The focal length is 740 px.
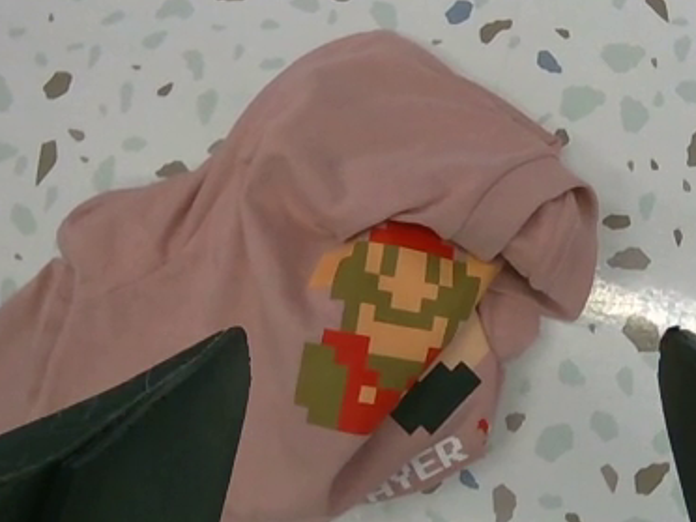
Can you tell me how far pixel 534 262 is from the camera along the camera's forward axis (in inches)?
12.64

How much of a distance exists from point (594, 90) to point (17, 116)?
0.330 metres

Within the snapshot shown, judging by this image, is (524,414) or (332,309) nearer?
(332,309)

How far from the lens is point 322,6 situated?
416 millimetres

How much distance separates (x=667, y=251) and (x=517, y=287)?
8.1 centimetres

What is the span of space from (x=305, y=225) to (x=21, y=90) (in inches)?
8.86

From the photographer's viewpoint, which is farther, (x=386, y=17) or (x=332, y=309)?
(x=386, y=17)

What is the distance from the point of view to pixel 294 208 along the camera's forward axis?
0.337 m

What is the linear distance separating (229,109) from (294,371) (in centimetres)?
17.1

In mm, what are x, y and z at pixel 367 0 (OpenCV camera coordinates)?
(11, -144, 409)

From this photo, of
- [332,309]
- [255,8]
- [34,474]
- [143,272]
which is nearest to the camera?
[34,474]

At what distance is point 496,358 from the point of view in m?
0.344

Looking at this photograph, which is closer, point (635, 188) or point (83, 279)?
point (635, 188)

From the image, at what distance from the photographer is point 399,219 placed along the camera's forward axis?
322 millimetres

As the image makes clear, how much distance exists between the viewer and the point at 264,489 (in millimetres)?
344

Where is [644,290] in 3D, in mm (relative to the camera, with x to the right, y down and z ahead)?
(149, 15, 354)

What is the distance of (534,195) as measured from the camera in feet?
1.033

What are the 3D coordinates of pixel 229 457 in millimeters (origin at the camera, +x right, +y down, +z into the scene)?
(-22, 36, 141)

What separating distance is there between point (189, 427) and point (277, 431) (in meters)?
0.219

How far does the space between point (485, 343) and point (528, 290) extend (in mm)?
34

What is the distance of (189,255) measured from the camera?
14.91 inches

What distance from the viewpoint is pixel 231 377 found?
0.142 m

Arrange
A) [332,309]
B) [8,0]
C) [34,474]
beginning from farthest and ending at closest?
[8,0] > [332,309] > [34,474]
